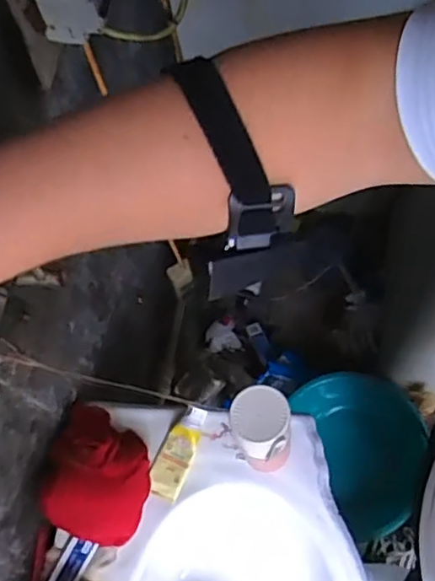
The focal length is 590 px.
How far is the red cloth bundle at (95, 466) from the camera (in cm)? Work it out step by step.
Edge pixels: (104, 409), (60, 529)
Real span ≈ 15.7 cm
Span in pixels = √((104 - 60)² + (529 - 409)²) = 128 px
Distance = focal length × real span / span in pixels = 590 × 15.7 / 128 = 72.4 cm
